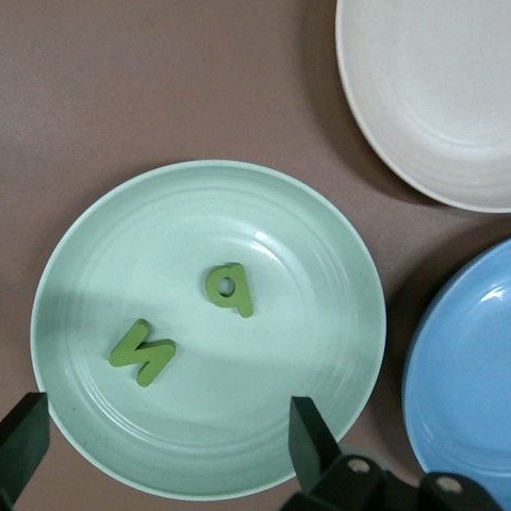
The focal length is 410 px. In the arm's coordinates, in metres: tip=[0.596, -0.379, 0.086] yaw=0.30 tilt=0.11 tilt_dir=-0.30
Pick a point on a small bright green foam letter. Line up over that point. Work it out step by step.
Small bright green foam letter: pixel (132, 350)
Going straight down, the gripper lands at: (166, 347)
Offset right in the picture: about -0.020 m
Offset up in the picture: about -0.001 m
Picture right, in the arm's axes = (cos(yaw), sin(yaw)) = (cos(0.30), sin(0.30)) = (0.955, 0.296)
Picture up, in the arm's axes = (-sin(yaw), cos(yaw)) = (-0.296, 0.955)
Move = offset right * picture right + offset up * picture up = -0.020 * (0.955, 0.296) + (-0.001) * (-0.296, 0.955) = (-0.019, -0.007) m
New position = tip + move = (0.596, -0.379) + (-0.019, -0.007) = (0.577, -0.386) m
Length of the move = sqrt((-0.019)^2 + (-0.007)^2) = 0.02025 m
Lined up already (within 0.02 m)? 0.02025 >= 0.02, so no
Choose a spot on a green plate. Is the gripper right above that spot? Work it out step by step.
Green plate: pixel (196, 435)
Going straight down, the gripper lands at: (166, 347)
Offset right in the picture: about 0.017 m
Offset up in the picture: about -0.062 m
Picture right, in the arm's axes = (cos(yaw), sin(yaw)) = (cos(0.30), sin(0.30)) = (0.955, 0.296)
Picture up, in the arm's axes = (-sin(yaw), cos(yaw)) = (-0.296, 0.955)
Move = offset right * picture right + offset up * picture up = 0.017 * (0.955, 0.296) + (-0.062) * (-0.296, 0.955) = (0.035, -0.054) m
New position = tip + move = (0.596, -0.379) + (0.035, -0.054) = (0.631, -0.433) m
Length of the move = sqrt(0.035^2 + (-0.054)^2) = 0.064 m
Lined up (within 0.02 m)? 0.064 >= 0.02, so no
